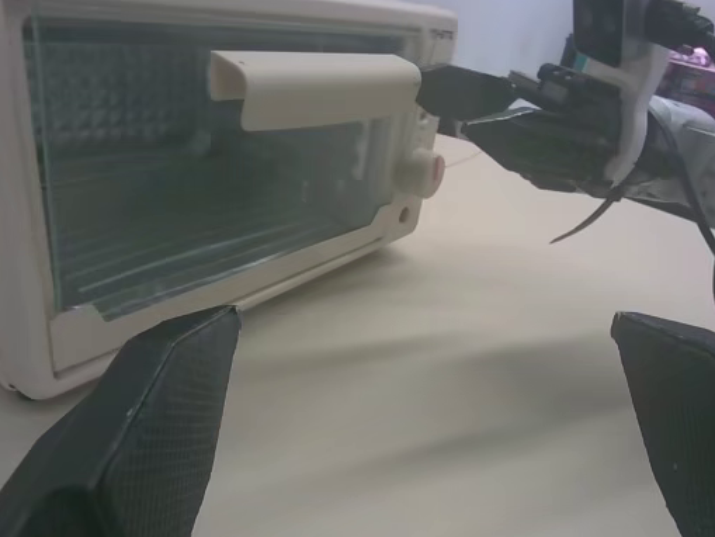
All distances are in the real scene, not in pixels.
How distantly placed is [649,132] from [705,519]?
0.895ft

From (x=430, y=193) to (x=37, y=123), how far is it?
0.261m

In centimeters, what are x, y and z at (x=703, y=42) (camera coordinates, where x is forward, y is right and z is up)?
(23.5, 15.1, 9.9)

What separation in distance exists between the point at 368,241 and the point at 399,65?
0.490ft

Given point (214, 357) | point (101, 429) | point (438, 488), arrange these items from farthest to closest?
point (438, 488)
point (214, 357)
point (101, 429)

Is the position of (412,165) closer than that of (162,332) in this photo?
No

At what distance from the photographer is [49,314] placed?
8.73 inches

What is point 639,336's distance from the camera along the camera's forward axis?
89 mm

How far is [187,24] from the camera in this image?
0.221m

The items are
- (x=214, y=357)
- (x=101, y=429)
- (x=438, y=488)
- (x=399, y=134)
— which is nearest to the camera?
(x=101, y=429)

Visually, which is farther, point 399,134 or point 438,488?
point 399,134

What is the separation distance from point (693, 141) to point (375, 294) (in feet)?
0.693

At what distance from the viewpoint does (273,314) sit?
339 millimetres

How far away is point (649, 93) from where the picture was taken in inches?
10.62

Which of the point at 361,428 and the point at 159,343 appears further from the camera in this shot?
the point at 361,428

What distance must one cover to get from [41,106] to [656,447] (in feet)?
0.667

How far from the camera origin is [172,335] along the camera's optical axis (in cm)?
7.8

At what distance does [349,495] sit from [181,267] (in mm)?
144

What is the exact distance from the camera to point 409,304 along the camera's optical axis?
0.376 m

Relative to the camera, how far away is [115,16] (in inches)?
7.80

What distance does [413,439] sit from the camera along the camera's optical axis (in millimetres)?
266

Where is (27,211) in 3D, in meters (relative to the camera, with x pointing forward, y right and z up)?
(0.200, -0.115, 0.020)

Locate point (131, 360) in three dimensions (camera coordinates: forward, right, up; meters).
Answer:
(0.073, -0.029, -0.012)
